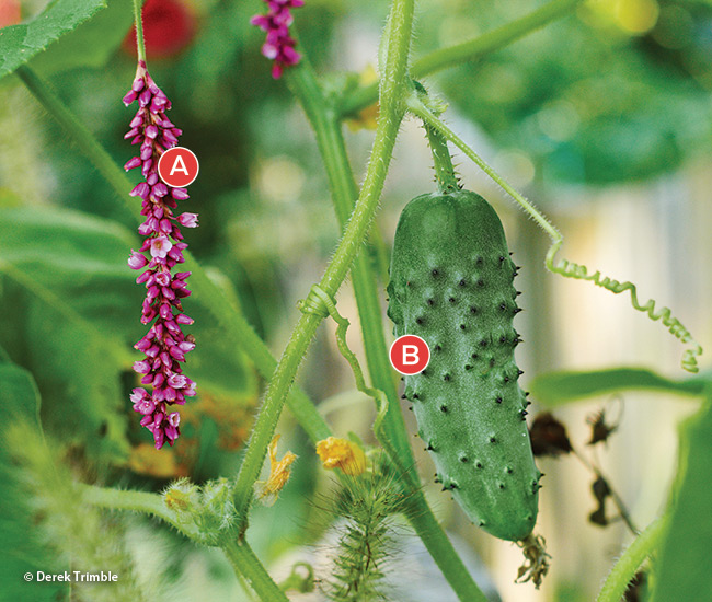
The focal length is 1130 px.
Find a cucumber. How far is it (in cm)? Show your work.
Pixel: (467, 358)
Edge pixels: (434, 194), (503, 539)
Span in the image = √((503 - 434)² + (539 - 194)²) = 352 px
Actual span ≈ 10.4 cm
Depth = focal length × actual span / span in the image = 1130 × 10.4 / 352 = 33.4 cm
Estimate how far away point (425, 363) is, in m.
0.336
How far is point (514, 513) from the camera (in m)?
0.335
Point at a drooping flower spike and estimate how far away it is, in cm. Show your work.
Pixel: (160, 267)
Edge pixels: (140, 60), (170, 444)
Span in the image = √((170 - 140)² + (444 - 60)²) = 385 px
Actual span ≈ 10.6 cm
Depth = focal length × actual span / span in the image = 1130 × 10.6 / 385 = 31.1 cm
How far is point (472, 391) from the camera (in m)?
0.332
